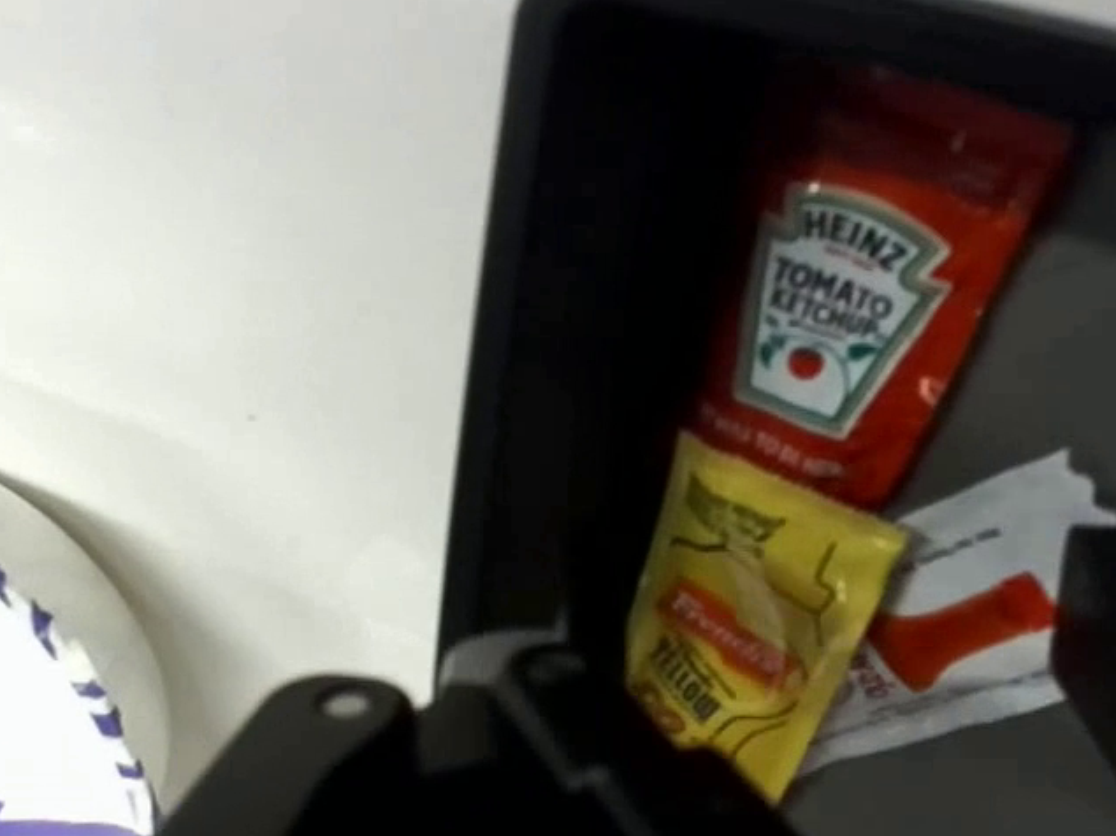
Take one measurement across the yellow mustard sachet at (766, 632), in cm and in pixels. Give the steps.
Actual span ≈ 3.6 cm
Opposite edges: (641, 574), (848, 670)
Span in pixels = √((848 - 641)² + (670 - 574)²) = 228 px
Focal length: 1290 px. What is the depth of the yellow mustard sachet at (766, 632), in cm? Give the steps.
Distance from the camera = focal length × actual span / span in pixels = 1290 × 3.6 / 228 = 20.4 cm
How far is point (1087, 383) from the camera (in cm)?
17.6
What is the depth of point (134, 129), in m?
0.22
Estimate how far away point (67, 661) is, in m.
0.24
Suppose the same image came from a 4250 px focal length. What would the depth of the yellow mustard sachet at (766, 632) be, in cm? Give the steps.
Distance from the camera = focal length × actual span / span in pixels = 4250 × 3.6 / 228 = 67.1 cm
